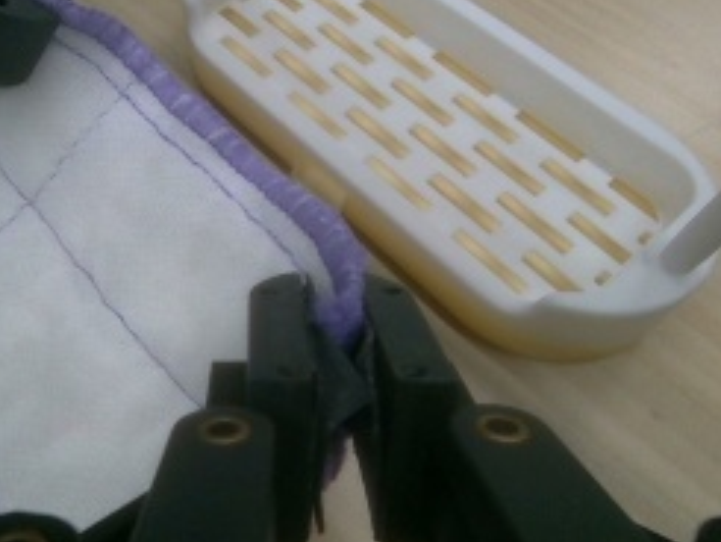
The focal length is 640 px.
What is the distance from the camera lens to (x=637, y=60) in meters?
0.22

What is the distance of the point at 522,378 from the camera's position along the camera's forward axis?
0.538ft

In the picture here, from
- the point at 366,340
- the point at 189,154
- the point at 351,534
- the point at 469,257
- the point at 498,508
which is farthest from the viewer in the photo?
the point at 469,257

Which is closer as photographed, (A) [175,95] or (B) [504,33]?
(A) [175,95]

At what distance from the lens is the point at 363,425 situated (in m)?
0.08

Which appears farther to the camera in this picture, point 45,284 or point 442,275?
point 442,275

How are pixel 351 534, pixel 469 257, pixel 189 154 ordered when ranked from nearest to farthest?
pixel 189 154
pixel 351 534
pixel 469 257

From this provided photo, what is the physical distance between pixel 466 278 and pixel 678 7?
14.7cm

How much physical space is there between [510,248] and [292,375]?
4.09 inches

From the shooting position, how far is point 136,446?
11.2cm

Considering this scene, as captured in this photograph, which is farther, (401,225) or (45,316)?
(401,225)

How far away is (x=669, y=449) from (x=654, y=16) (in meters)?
0.15

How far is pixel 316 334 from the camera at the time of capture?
0.09 m

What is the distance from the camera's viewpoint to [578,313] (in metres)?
0.15

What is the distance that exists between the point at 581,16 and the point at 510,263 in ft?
0.38

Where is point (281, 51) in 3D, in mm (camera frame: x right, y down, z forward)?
(-24, -67, 194)

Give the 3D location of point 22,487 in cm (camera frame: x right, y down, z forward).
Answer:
(-5.9, 3.8, 10.4)

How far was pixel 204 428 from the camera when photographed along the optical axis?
0.218 feet

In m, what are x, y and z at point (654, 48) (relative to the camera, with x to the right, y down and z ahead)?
(0.095, -0.073, 0.228)

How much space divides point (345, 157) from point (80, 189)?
0.244 feet

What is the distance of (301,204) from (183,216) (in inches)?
0.97

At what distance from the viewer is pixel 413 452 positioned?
0.08 m

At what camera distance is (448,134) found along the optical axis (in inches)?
7.26
